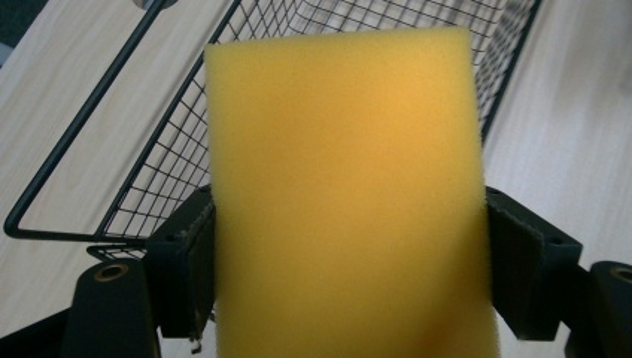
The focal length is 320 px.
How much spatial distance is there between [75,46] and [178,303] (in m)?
0.29

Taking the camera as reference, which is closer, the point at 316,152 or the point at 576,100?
the point at 316,152

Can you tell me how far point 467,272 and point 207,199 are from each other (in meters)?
0.07

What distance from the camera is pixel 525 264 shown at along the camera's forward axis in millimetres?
70

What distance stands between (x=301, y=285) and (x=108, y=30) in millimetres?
296

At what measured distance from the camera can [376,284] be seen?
74mm

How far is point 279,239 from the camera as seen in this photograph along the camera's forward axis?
0.07 metres

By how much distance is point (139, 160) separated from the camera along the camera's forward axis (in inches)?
6.29

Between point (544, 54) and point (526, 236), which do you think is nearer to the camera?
point (526, 236)

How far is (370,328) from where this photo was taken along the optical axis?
0.246 ft

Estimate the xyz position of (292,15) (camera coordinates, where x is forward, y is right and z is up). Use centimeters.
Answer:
(25.9, -1.7, 13.1)

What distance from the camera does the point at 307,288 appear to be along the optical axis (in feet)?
0.24

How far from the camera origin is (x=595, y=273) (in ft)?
0.20

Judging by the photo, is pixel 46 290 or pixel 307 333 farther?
pixel 46 290

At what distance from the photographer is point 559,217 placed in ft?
0.70

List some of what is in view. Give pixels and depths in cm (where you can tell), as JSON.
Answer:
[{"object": "black wire basket", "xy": [149, 179]}, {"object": "yellow sponge", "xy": [343, 185], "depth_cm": 7.3}]

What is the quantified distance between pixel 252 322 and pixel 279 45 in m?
0.07

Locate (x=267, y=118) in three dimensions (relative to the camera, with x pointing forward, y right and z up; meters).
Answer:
(0.073, -0.011, 0.013)
